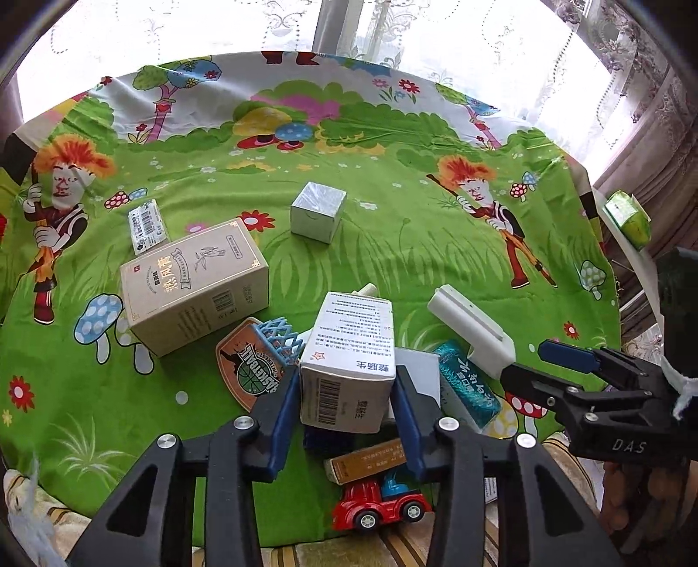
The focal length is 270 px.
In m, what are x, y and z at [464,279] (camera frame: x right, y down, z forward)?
(0.124, -0.023, 0.258)

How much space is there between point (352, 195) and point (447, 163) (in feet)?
0.690

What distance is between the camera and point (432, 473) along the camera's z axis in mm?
64

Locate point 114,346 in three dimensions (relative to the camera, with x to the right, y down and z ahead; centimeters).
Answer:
(-17.5, 3.5, 14.8)

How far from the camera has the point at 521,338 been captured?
23.5cm

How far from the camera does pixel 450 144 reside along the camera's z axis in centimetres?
39.4

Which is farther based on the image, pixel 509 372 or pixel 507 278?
pixel 507 278

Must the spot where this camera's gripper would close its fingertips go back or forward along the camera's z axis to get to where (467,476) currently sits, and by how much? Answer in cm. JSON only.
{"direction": "back", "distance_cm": 7.7}

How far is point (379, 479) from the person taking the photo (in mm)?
135

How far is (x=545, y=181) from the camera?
337 mm

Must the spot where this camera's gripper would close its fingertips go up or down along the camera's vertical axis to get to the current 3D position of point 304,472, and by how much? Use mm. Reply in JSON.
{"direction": "down", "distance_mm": 73}

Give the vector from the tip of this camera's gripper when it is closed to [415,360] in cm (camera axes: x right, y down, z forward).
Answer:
(4.4, 0.1, 2.5)

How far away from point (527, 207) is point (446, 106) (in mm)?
269

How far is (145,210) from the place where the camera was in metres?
0.197

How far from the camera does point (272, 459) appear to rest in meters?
0.068

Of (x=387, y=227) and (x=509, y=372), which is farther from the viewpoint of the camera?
(x=387, y=227)

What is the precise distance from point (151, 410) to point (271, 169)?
29.3 cm

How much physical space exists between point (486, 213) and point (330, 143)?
0.257 metres

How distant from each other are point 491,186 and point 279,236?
36.5 centimetres

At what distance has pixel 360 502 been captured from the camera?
0.117m

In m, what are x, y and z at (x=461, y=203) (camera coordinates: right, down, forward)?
(0.170, -0.142, 0.344)

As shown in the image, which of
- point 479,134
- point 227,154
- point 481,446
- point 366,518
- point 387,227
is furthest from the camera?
point 479,134

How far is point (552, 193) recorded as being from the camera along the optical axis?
330mm

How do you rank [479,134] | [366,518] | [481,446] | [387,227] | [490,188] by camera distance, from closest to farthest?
1. [481,446]
2. [366,518]
3. [387,227]
4. [490,188]
5. [479,134]

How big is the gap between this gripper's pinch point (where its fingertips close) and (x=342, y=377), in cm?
2.5

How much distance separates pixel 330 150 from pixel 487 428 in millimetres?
390

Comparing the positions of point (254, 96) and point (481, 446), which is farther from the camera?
point (254, 96)
